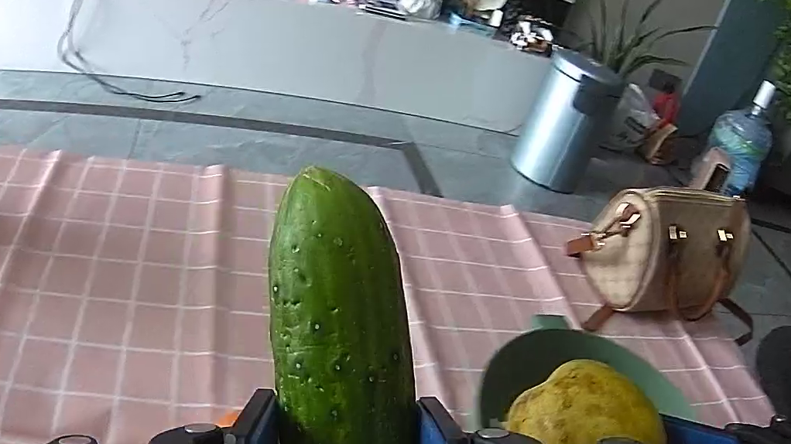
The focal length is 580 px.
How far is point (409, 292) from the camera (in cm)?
51.0
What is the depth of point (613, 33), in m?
1.937
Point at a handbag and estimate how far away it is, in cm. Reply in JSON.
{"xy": [660, 250], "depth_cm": 51.7}
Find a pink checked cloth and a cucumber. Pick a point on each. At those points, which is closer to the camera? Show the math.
Pink checked cloth: pixel (46, 295), depth ≈ 39.8 cm
Cucumber: pixel (342, 354), depth ≈ 12.6 cm
Depths: 12.6 < 39.8
Answer: cucumber
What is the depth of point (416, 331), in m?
0.473
